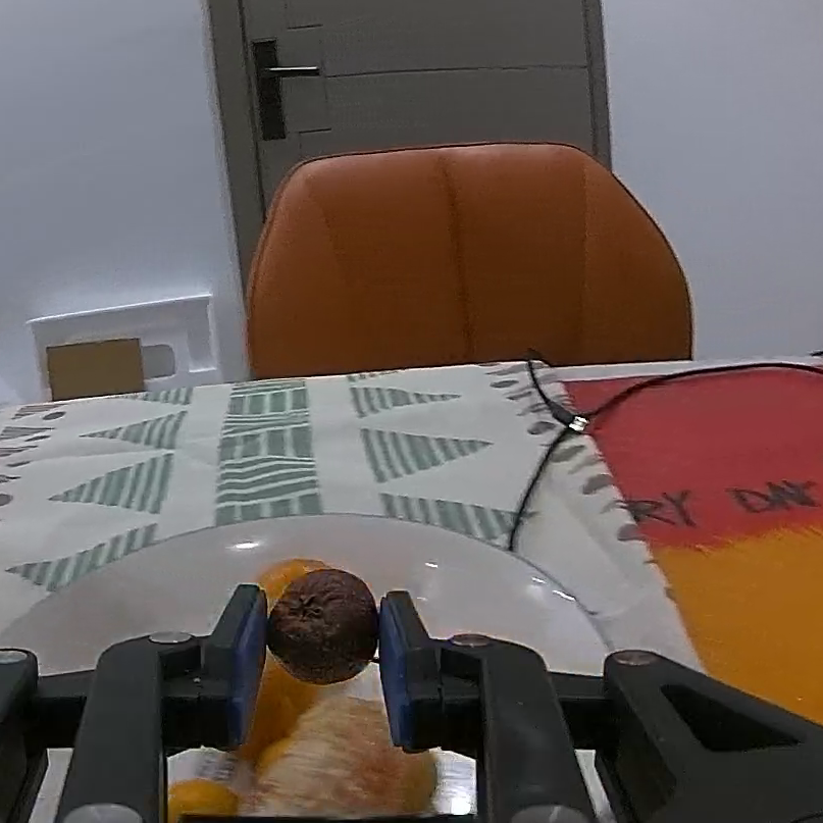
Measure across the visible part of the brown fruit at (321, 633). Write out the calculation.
Physical size ≈ 2.2 cm
Edges: (314, 683), (331, 567)
Size in pixels = sqrt((331 - 314)^2 + (683 - 567)^2) = 117 px
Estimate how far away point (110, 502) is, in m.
0.416
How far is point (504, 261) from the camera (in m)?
0.815
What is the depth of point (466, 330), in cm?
83.1
